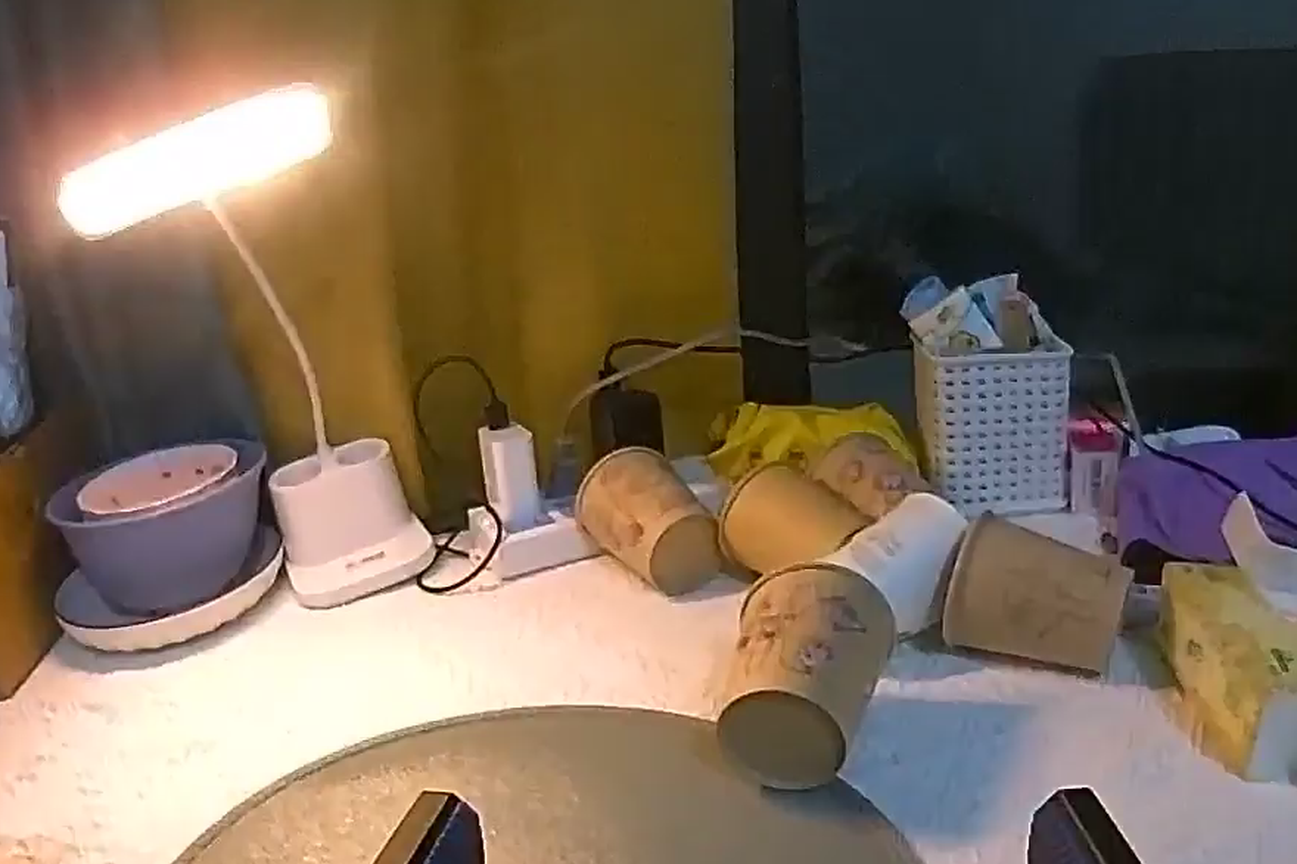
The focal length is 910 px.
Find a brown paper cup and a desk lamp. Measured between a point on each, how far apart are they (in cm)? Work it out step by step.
Brown paper cup: at (814, 627), depth ≈ 36.9 cm
Desk lamp: at (347, 528), depth ≈ 56.8 cm
Offset across the image ≈ 30.5 cm
Depth offset = 56.8 - 36.9 = 19.9 cm
Total distance = sqrt(offset across the image^2 + depth offset^2) = sqrt(30.5^2 + 19.9^2) = 36.4 cm
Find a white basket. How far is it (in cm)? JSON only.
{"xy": [994, 415], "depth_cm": 58.1}
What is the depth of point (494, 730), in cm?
41.2
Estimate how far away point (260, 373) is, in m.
0.546
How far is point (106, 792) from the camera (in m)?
0.352
